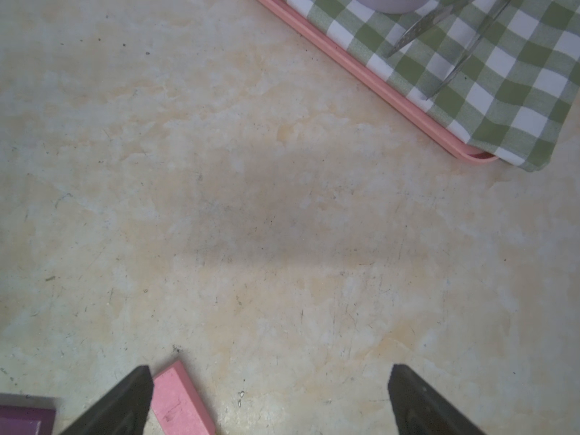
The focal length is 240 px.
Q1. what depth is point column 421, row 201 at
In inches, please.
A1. 9.4 inches

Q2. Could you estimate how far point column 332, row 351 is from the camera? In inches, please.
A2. 8.2 inches

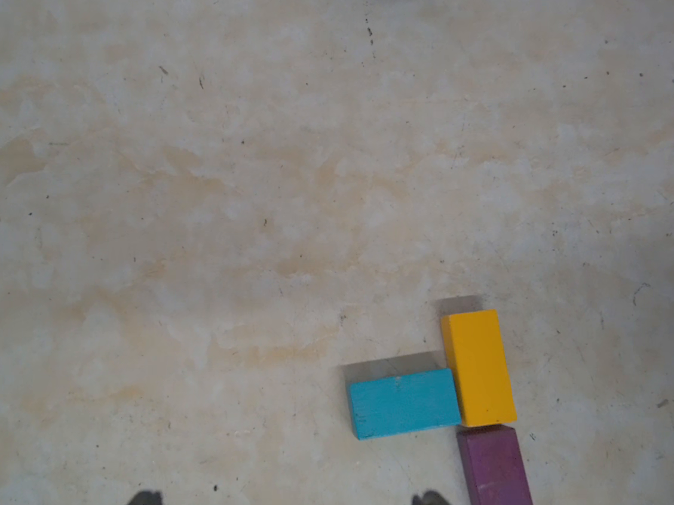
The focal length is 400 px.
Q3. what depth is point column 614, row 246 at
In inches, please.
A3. 11.4 inches

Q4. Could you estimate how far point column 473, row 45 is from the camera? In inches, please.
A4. 12.2 inches

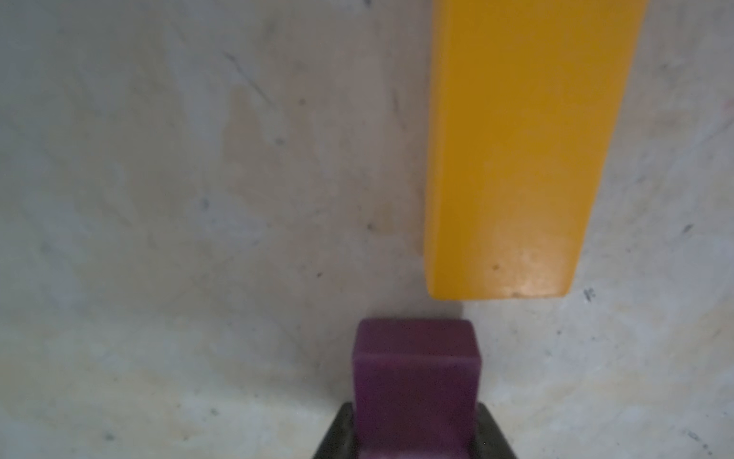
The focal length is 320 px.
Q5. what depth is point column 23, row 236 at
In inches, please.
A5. 3.0 inches

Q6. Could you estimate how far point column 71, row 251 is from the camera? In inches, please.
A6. 3.0 inches

